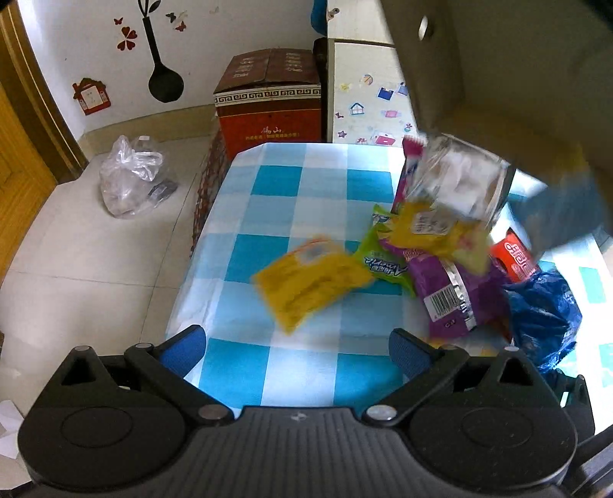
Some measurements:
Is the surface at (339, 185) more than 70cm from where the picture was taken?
No.

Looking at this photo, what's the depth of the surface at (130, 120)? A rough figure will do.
About 80cm.

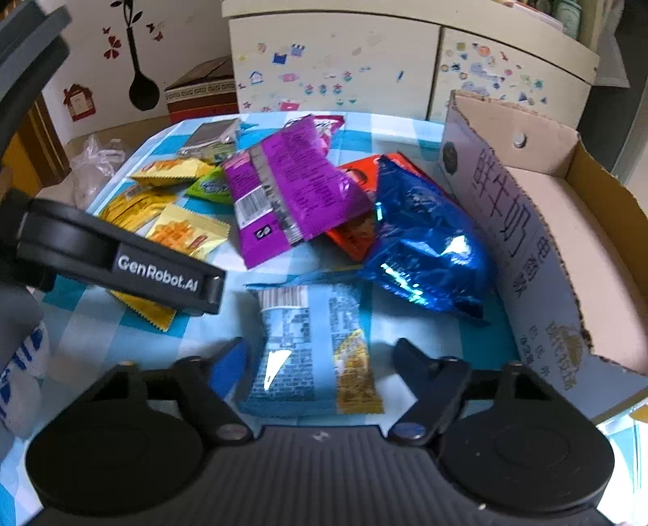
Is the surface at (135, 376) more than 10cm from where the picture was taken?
No.

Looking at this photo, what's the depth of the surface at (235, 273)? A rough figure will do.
About 20cm.

